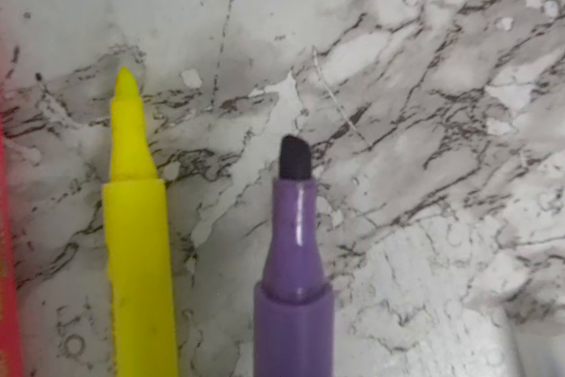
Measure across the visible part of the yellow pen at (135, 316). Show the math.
Real span ≈ 1.4 cm
Opposite edges: (113, 318), (173, 314)
Span in the image = √((173 − 113)² + (318 − 314)²) = 60 px
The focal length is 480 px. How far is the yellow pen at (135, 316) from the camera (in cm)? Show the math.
Depth = focal length × real span / span in the image = 480 × 1.4 / 60 = 11.2 cm
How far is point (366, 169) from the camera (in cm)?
12.9
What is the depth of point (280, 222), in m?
0.09
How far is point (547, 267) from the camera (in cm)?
12.8
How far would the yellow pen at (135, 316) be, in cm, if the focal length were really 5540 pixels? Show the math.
Depth = focal length × real span / span in the image = 5540 × 1.4 / 60 = 129.3 cm
